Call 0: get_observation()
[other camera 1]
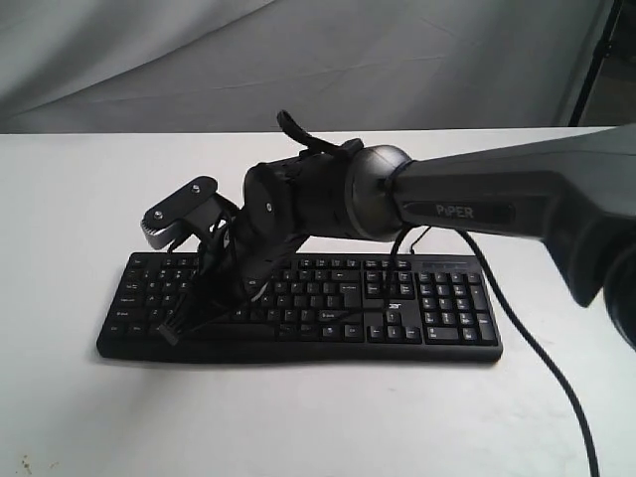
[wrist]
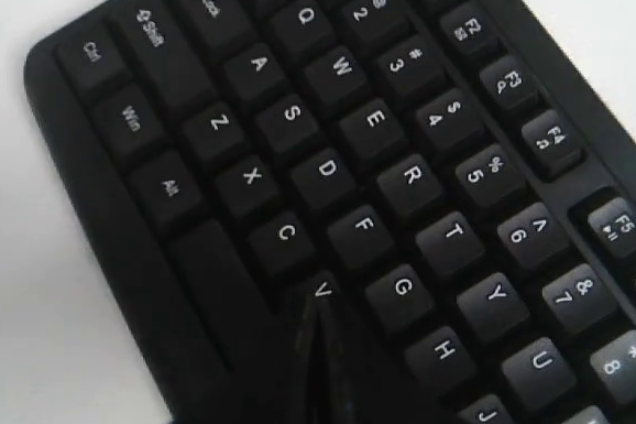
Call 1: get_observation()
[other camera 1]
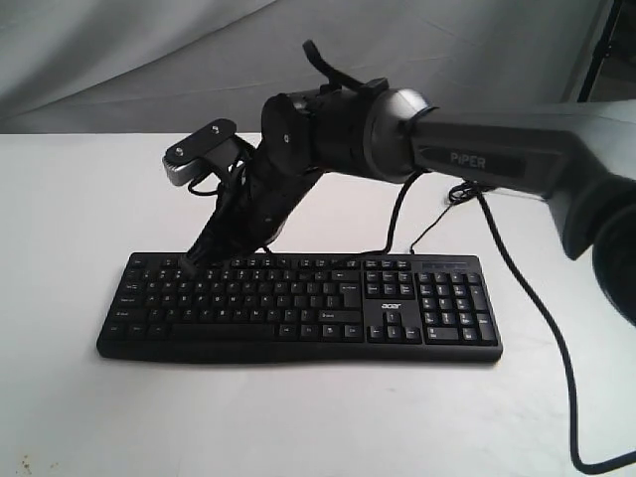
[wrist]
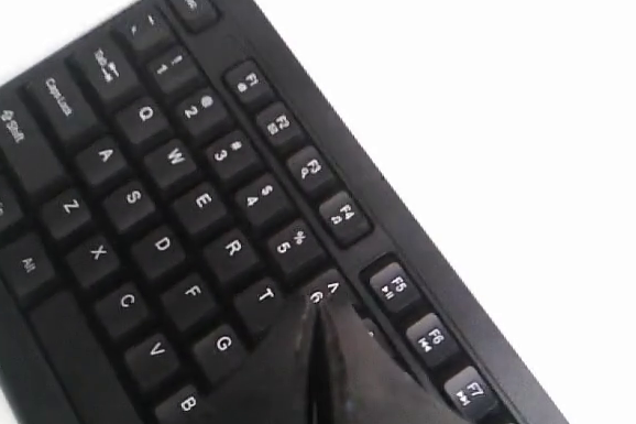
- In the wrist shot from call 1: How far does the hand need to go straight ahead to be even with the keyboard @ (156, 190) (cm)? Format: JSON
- {"result_cm": 7.1}
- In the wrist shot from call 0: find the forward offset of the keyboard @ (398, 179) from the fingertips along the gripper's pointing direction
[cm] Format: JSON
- {"result_cm": 3.8}
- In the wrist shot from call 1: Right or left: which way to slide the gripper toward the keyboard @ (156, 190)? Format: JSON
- {"result": "left"}
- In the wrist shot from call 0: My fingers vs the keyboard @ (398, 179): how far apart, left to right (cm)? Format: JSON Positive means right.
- {"right_cm": 2.3}
